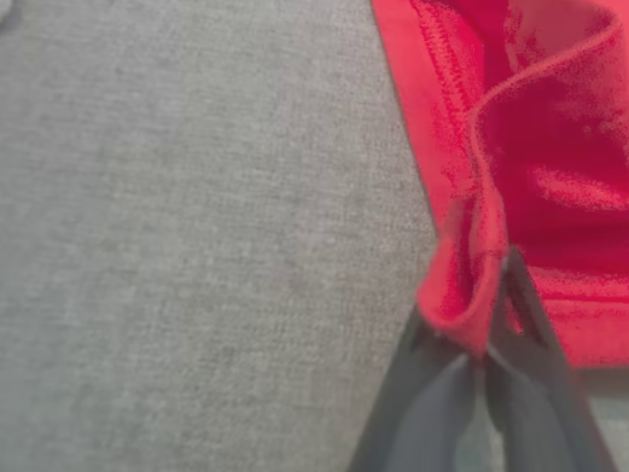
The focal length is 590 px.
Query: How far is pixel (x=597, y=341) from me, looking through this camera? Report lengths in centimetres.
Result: 10.9 cm
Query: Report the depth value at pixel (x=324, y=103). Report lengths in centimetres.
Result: 14.9 cm
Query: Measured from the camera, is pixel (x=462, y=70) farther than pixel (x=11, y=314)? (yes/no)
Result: yes
